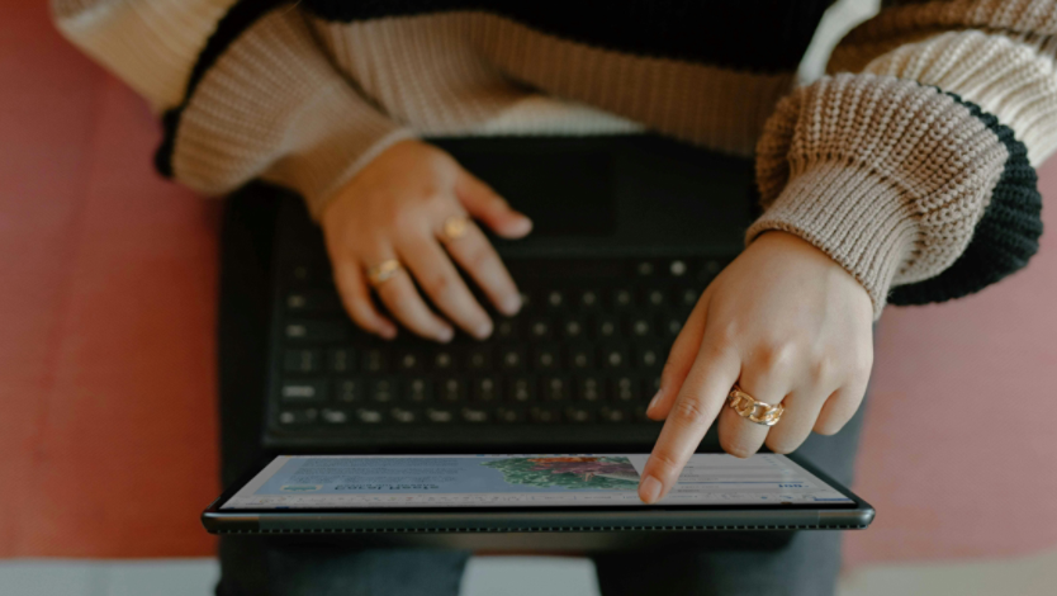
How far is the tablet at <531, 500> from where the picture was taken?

0.311 metres.

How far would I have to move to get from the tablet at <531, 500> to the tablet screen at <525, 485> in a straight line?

0.013 metres.

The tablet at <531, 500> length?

0.278 metres.

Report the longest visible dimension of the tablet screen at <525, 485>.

0.276 metres.

